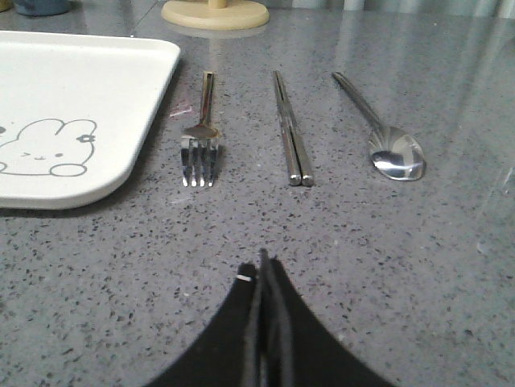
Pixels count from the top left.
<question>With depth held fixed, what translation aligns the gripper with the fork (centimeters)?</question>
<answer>Left by 3.8 centimeters / up by 1.2 centimeters.</answer>
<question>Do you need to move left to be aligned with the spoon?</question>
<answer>No.</answer>
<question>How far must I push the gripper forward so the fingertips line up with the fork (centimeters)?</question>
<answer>13.9 centimeters.</answer>
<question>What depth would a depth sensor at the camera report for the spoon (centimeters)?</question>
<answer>27.0 centimeters.</answer>
